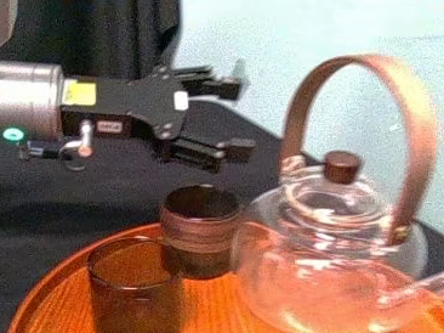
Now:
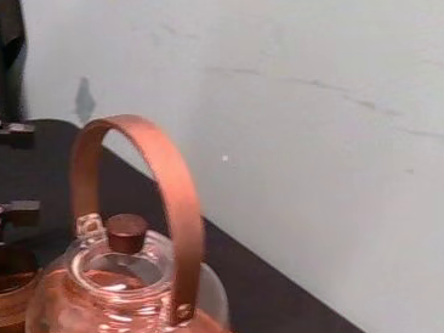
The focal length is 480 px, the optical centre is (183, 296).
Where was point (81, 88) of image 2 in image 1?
[237, 69]
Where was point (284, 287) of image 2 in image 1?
out of view
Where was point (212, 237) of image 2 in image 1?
hidden
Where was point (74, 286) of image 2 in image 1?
[288, 208]
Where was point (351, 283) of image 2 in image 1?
out of view
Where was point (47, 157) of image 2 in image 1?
[205, 131]
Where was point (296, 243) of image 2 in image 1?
out of view
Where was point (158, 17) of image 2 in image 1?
out of view
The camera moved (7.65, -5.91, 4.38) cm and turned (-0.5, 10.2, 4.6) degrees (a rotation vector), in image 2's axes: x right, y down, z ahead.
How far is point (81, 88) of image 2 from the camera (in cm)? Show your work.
In image 1: (237, 69)
Lens distortion: small
Corrected for the turn = (237, 69) rotated by (0.5, -10.2, -4.6) degrees = (133, 64)
Parallax in x = 133 − 81 = 52 px
Pixels from centre = 133 − 183 = -50 px
Depth = (focal length × move right − pixels from centre × move ahead) ÷ parallax = (480 × 7.65 − (-50) × 4.38) ÷ 52 = (3672 − (-219)) ÷ 52 = 3891 ÷ 52 = 74.8 cm
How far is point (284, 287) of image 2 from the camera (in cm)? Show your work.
In image 1: out of view, so can't triangulate
Depth by eye ≈ 46.6 cm
